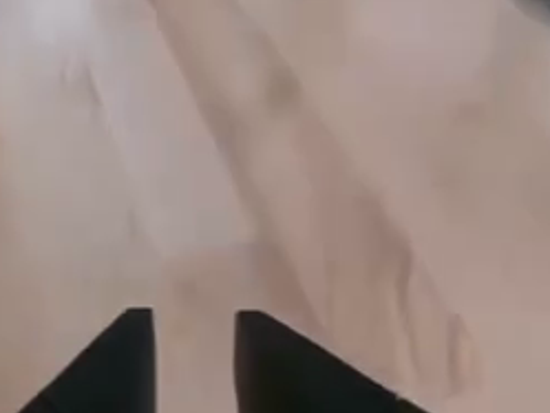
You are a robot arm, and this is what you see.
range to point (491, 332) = 26 centimeters.
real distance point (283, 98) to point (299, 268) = 10 centimeters.
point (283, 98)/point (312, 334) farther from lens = Point (283, 98).
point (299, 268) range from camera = 27 centimeters.
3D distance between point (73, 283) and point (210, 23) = 18 centimeters.
